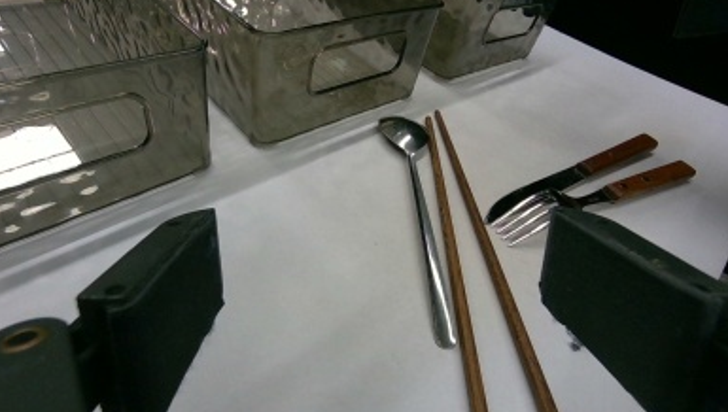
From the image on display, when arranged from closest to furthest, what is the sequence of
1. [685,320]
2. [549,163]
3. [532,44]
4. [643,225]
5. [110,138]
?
[685,320], [110,138], [643,225], [549,163], [532,44]

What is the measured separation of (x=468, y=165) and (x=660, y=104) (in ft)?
0.925

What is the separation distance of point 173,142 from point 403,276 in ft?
0.447

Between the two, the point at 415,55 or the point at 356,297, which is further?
the point at 415,55

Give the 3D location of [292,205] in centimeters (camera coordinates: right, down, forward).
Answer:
(-4.1, -0.1, 23.0)

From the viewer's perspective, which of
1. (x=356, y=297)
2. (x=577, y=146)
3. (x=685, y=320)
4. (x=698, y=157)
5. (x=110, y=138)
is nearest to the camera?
(x=685, y=320)

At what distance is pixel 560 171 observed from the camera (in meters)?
0.311

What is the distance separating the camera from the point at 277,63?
0.219 m

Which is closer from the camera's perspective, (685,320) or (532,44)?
(685,320)

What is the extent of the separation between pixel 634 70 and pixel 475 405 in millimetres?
483

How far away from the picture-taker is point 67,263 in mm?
177

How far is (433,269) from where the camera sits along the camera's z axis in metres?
0.214

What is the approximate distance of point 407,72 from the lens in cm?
31.1

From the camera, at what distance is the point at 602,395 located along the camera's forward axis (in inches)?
7.40

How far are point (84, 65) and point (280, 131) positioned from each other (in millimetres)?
158

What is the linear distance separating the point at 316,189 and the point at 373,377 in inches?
4.41

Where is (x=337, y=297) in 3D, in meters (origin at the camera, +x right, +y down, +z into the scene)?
(-0.013, 0.044, 0.195)

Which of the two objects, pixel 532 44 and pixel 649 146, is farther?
pixel 532 44

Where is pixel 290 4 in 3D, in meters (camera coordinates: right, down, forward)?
(-0.076, -0.207, 0.414)

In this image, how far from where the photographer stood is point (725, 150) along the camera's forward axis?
384 millimetres

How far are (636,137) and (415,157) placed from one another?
202 mm

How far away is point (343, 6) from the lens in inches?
14.16

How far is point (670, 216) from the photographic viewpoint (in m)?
0.297
